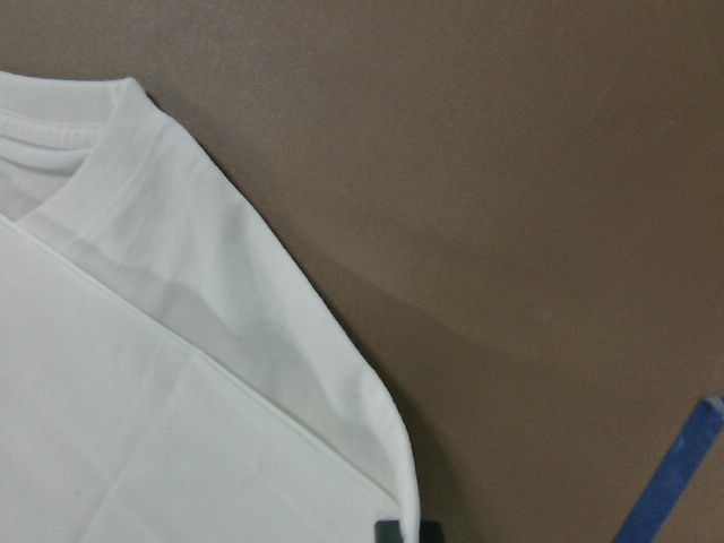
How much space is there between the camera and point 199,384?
19.5 centimetres

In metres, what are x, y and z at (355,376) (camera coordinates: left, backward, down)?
(0.003, -0.173, 0.035)

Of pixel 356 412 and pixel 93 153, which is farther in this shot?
pixel 93 153

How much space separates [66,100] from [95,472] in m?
0.149

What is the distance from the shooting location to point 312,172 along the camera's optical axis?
0.634 ft

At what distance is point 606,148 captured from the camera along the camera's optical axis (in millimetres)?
175

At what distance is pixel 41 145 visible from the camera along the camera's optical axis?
214 millimetres

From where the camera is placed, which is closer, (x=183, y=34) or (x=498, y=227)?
(x=498, y=227)

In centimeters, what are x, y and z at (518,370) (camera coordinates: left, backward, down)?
(-5.2, -17.7, 3.4)

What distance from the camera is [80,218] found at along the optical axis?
0.681 ft

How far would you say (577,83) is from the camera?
17.8 cm

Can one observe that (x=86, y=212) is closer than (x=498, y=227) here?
No

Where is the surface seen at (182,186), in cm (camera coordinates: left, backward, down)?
(6.9, -20.0, -3.2)

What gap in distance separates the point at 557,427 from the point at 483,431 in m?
0.024

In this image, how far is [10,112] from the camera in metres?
0.215

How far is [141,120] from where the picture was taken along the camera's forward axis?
0.204 meters

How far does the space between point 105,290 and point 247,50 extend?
108 mm

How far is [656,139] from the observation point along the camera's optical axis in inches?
6.81

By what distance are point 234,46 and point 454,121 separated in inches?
3.53

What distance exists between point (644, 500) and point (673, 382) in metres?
0.039

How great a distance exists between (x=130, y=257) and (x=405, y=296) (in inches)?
4.24
